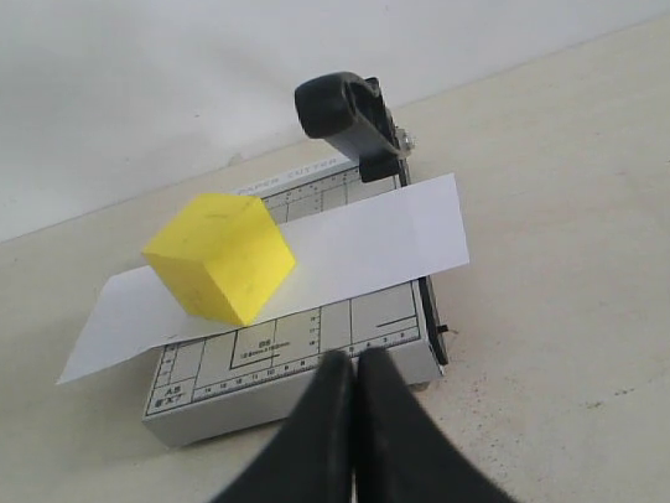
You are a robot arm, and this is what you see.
Query: How far from the camera would you say the cube @ (224, 254) is?
Result: About 36.7 centimeters from the camera.
Query: Estimate depth: the paper @ (372, 244).
Result: The depth is 40.6 centimeters.
Query: Please determine how far apart the paper @ (372, 244) and the cube @ (224, 254) are.
Result: 9.9 centimeters
Query: please estimate depth for the point at (333, 8)
Result: That's 55.7 centimeters.
